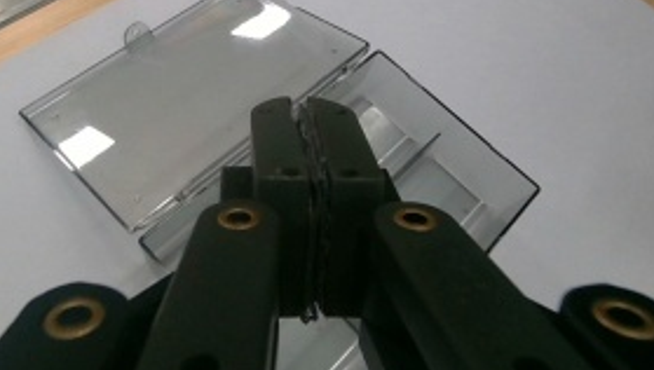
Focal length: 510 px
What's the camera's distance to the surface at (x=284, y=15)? 0.342 meters.
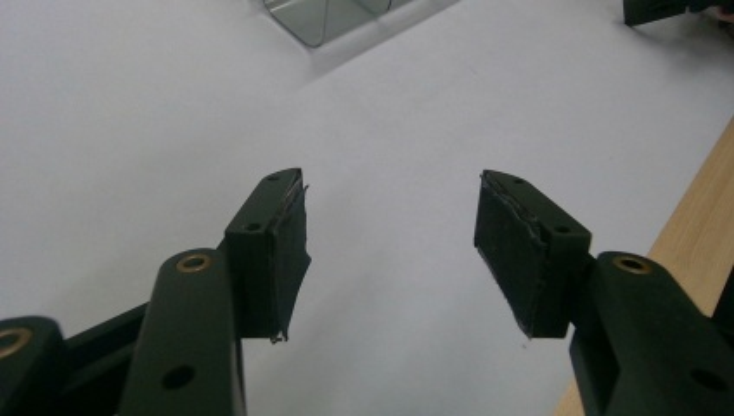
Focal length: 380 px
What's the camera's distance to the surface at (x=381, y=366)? 0.156 meters.
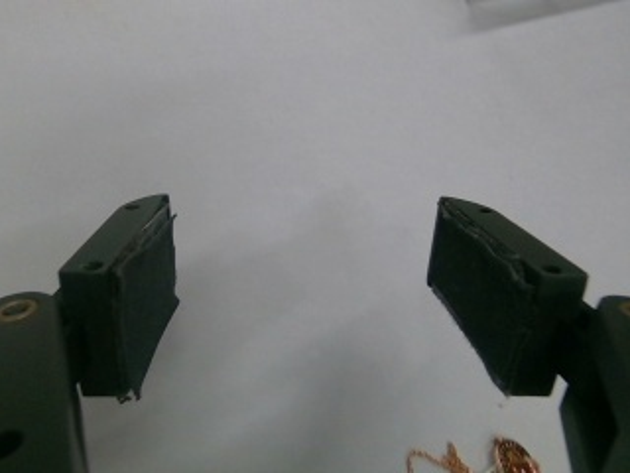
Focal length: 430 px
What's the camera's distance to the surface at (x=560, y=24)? 0.256 meters.
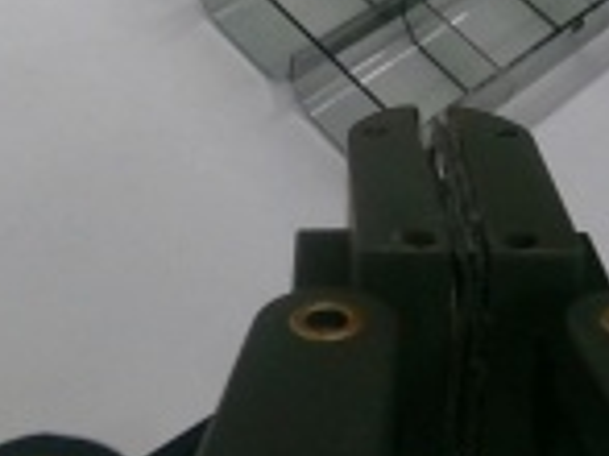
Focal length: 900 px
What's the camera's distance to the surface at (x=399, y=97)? 0.361 meters.
